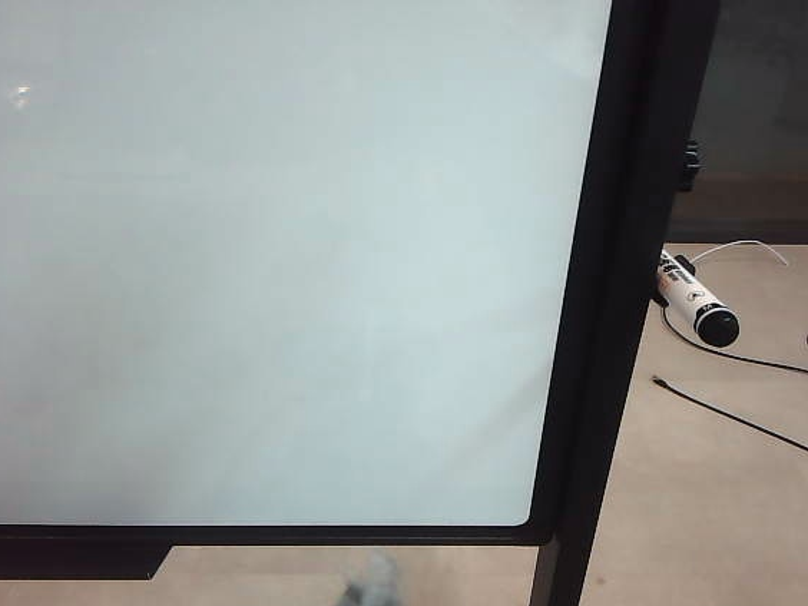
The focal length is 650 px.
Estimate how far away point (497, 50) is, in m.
0.253
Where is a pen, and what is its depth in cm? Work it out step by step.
Position in the image: (698, 301)
Endpoints: (679, 312), (705, 289)
Size in the image = √((705 − 679)² + (312 − 289)²) = 35 px
True size ≈ 1.4 cm
Depth = focal length × true size / size in the image = 650 × 1.4 / 35 = 26.0 cm
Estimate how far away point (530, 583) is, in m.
1.199
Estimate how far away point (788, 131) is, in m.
2.321
